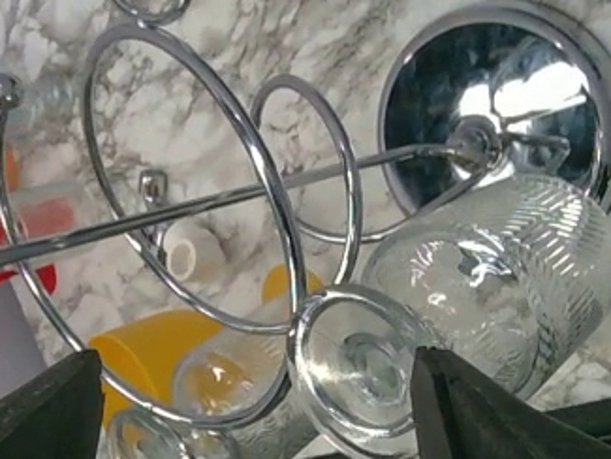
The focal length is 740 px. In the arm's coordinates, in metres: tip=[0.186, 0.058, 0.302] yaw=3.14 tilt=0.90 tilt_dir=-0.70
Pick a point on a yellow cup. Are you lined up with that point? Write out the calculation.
Yellow cup: at (143, 352)
Going straight down, the gripper lands at: (520, 239)
Gap right in the image ≈ -0.243 m
Gap up in the image ≈ -0.126 m
Image right, in the arm's axes = (cos(yaw), sin(yaw)) = (cos(3.14), sin(3.14)) = (-1.000, 0.002)
Image up, in the arm's axes = (-sin(yaw), cos(yaw)) = (-0.002, -1.000)
Move = gap right * image right + gap up * image up = -0.243 * (-1.000, 0.002) + (-0.126) * (-0.002, -1.000) = (0.243, 0.126) m
Goal = tip + move = (0.186, 0.058) + (0.243, 0.126) = (0.429, 0.184) m
Distance to move = sqrt(0.243^2 + 0.126^2) = 0.274 m
Lined up (within 0.02 m)? 0.274 >= 0.02, so no
